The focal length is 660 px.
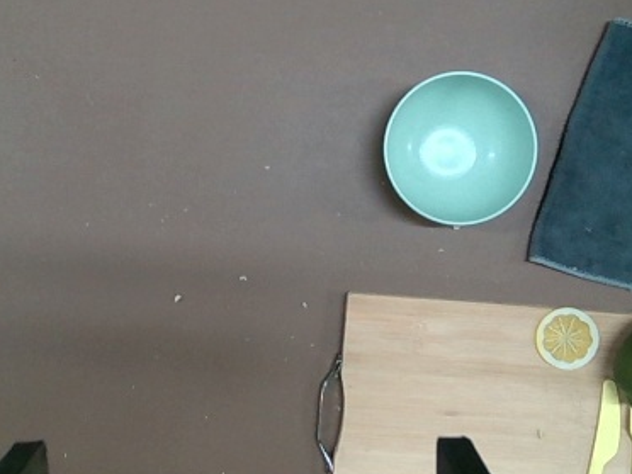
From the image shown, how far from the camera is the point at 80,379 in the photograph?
0.634 metres

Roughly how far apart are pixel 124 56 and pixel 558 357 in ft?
1.627

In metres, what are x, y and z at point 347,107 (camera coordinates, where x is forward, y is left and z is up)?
(0.618, -0.029, 0.122)

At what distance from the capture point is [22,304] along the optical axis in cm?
62.8

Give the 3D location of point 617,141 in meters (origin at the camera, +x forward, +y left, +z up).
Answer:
(0.618, -0.280, 0.089)

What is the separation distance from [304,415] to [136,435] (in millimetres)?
165

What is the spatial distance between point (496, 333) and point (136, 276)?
345mm

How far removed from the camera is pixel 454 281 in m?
0.633

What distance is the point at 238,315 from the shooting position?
24.87 inches

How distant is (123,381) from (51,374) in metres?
0.070

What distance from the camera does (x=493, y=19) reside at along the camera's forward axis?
613 mm

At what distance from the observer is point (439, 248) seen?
2.067 feet

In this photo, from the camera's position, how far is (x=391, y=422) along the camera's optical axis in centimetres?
63.0

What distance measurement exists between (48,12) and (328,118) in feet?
0.938

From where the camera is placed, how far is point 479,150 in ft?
1.991

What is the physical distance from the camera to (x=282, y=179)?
0.622 meters

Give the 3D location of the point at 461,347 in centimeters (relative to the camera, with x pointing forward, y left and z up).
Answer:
(62.5, -13.5, -10.3)

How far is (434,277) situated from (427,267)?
12 mm
